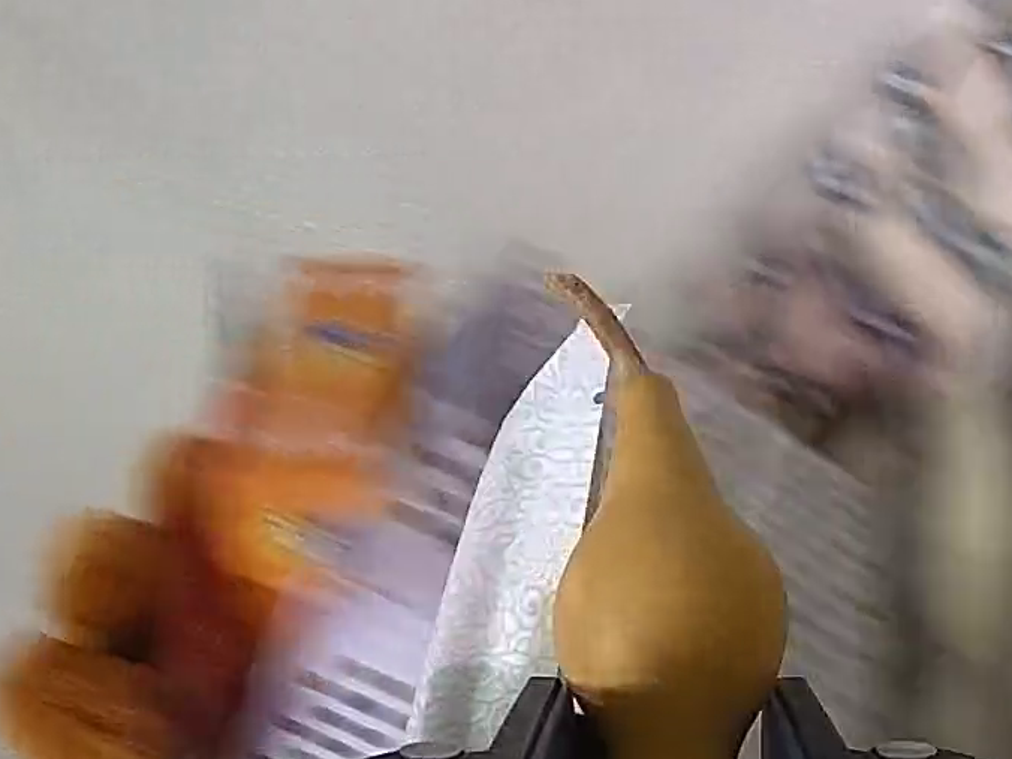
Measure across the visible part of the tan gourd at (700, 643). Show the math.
True size ~ 2.7 cm
Edges: (553, 643), (785, 643)
Apparent size = 785 - 553 = 232 px
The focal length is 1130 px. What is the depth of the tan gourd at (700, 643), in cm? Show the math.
Depth = focal length * true size / apparent size = 1130 * 2.7 / 232 = 13.2 cm
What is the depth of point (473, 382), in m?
0.309
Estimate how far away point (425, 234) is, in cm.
58.5
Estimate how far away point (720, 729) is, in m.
0.125
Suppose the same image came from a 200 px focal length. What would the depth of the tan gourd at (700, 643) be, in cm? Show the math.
Depth = focal length * true size / apparent size = 200 * 2.7 / 232 = 2.3 cm
